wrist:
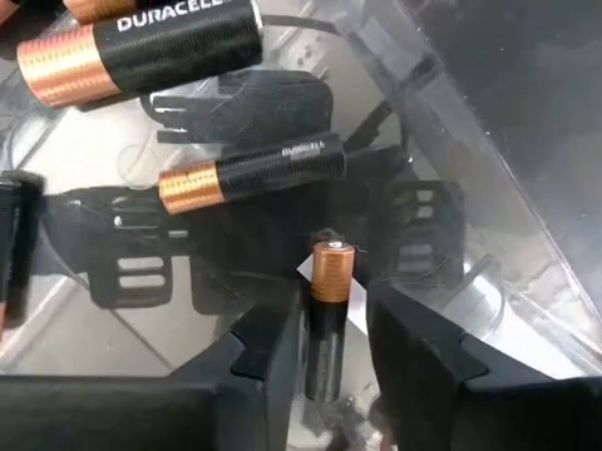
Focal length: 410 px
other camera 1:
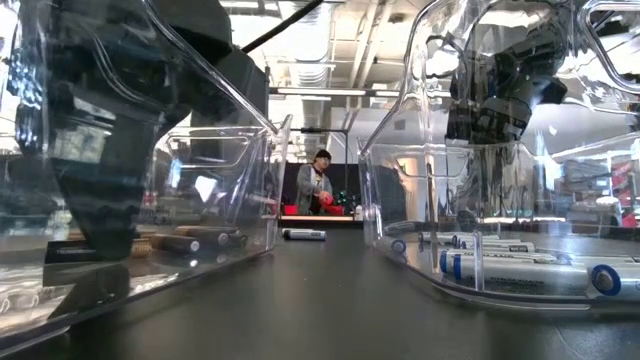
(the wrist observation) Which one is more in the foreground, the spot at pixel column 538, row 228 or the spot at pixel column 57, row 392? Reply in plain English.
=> Weighing the spot at pixel column 538, row 228 against the spot at pixel column 57, row 392 for camera distance, the nearer is the spot at pixel column 57, row 392.
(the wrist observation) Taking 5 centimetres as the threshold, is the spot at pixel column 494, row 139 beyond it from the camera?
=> yes
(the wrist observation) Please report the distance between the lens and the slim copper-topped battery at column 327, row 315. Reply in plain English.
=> From where the picture was taken, the slim copper-topped battery at column 327, row 315 is about 9.9 centimetres away.
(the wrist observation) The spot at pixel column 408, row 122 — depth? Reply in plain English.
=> The spot at pixel column 408, row 122 has a depth from the camera of 10.3 centimetres.
